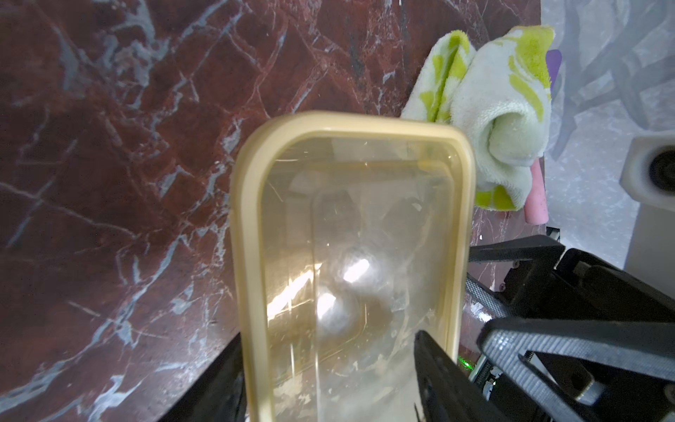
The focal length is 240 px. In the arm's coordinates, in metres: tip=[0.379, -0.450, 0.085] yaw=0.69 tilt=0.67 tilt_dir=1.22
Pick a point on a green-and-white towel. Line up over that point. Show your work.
Green-and-white towel: pixel (505, 109)
Spot straight below the gripper: (276, 281)
Offset right in the picture ~ 0.125 m
Offset up in the picture ~ 0.099 m
Picture right, in the arm's axes = (cos(yaw), sin(yaw)) = (cos(0.69), sin(0.69)) = (0.771, 0.637)
Picture up, in the arm's axes = (-sin(yaw), cos(yaw)) = (-0.637, 0.771)
Move = offset right * picture right + offset up * picture up = 0.125 * (0.771, 0.637) + 0.099 * (-0.637, 0.771) = (0.033, 0.156) m
New position = tip + move = (0.379, -0.450) + (0.033, 0.156) = (0.412, -0.294) m
Length of the move = sqrt(0.033**2 + 0.156**2) = 0.159 m
Lined up before moving (within 0.02 m)? 0.159 >= 0.02, so no
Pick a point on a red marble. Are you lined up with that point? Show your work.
Red marble: pixel (110, 164)
Spot straight below the gripper: (276, 281)
Offset right in the picture ~ -0.070 m
Offset up in the picture ~ 0.067 m
Picture right, in the arm's axes = (cos(yaw), sin(yaw)) = (cos(0.69), sin(0.69)) = (0.771, 0.637)
Picture up, in the arm's axes = (-sin(yaw), cos(yaw)) = (-0.637, 0.771)
Move = offset right * picture right + offset up * picture up = -0.070 * (0.771, 0.637) + 0.067 * (-0.637, 0.771) = (-0.097, 0.007) m
New position = tip + move = (0.379, -0.450) + (-0.097, 0.007) = (0.282, -0.443) m
Length of the move = sqrt((-0.097)**2 + 0.007**2) = 0.097 m
Lined up (within 0.02 m)? 0.097 >= 0.02, so no
